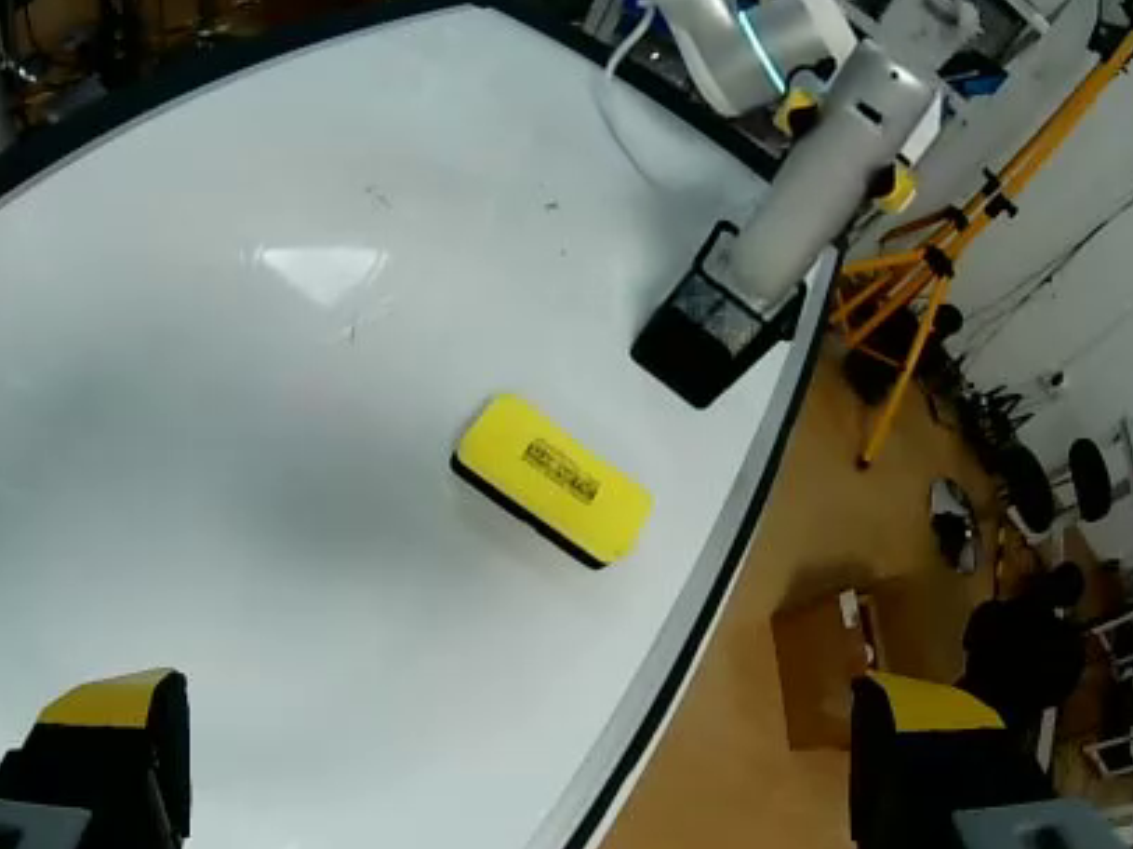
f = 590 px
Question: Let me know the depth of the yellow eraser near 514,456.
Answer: 31.8 cm.

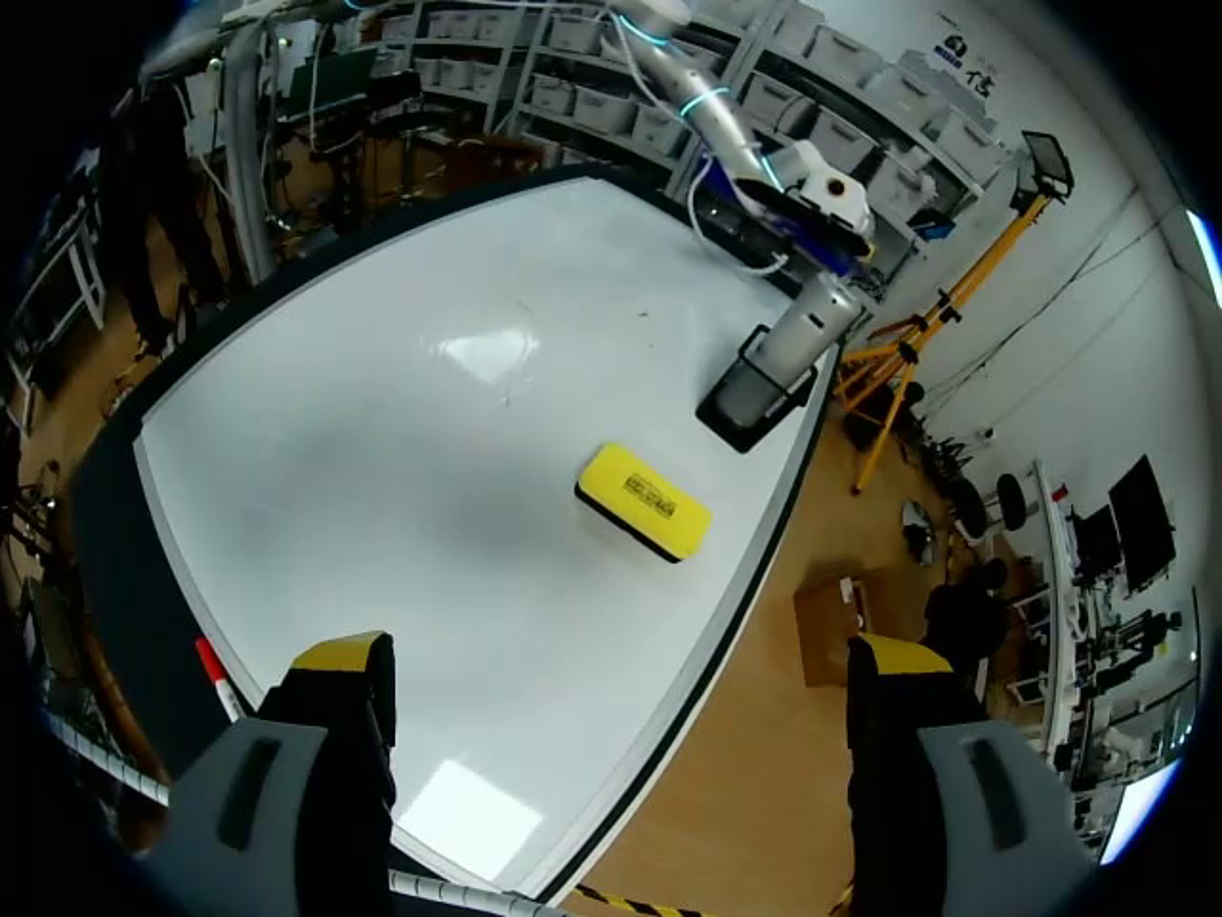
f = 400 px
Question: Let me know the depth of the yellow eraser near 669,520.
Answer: 31.8 cm.

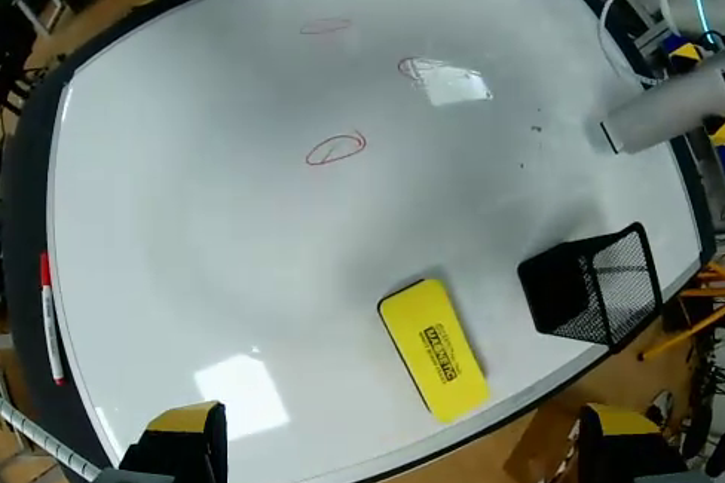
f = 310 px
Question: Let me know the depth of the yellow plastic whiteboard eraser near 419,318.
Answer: 22.6 cm.

